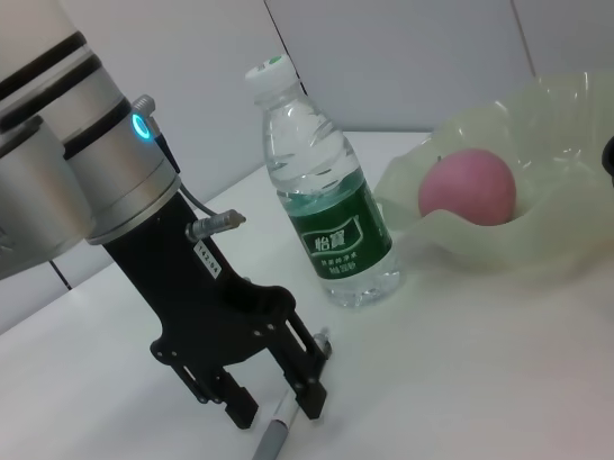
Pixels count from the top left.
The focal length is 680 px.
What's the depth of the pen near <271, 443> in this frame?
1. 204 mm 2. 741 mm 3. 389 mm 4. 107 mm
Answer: 3. 389 mm
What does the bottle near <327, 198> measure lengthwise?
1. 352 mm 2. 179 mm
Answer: 2. 179 mm
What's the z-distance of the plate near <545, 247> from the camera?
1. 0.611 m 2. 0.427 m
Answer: 2. 0.427 m
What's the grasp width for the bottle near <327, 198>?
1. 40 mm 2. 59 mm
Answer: 2. 59 mm
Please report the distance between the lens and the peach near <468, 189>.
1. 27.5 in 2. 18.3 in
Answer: 2. 18.3 in
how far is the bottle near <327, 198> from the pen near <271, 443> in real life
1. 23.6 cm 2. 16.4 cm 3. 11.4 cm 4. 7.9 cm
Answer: 2. 16.4 cm
